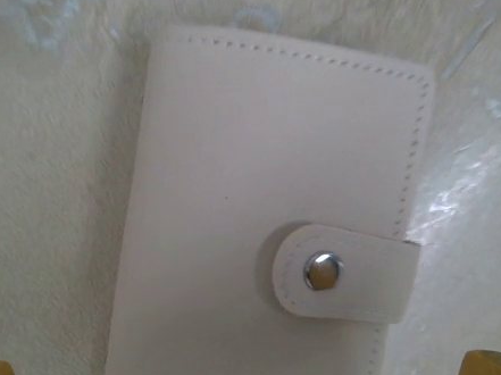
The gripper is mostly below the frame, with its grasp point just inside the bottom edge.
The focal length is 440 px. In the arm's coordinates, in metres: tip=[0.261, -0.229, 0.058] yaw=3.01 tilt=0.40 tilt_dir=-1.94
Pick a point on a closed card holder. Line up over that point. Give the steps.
Closed card holder: at (267, 249)
Going straight down, the gripper lands at: (226, 347)
Gap right in the picture ≈ 0.010 m
Gap up in the picture ≈ 0.025 m
Picture right, in the arm's axes = (cos(yaw), sin(yaw)) = (cos(3.01), sin(3.01)) = (-0.991, 0.131)
Picture up, in the arm's axes = (-sin(yaw), cos(yaw)) = (-0.131, -0.991)
Move = gap right · picture right + gap up · picture up = 0.010 · (-0.991, 0.131) + 0.025 · (-0.131, -0.991) = (-0.013, -0.023) m
New position = tip + move = (0.261, -0.229) + (-0.013, -0.023) = (0.248, -0.252) m
Distance to move = √((-0.013)² + (-0.023)²) = 0.026 m
Lined up before moving (within 0.02 m)? 0.026 ≥ 0.02, so no
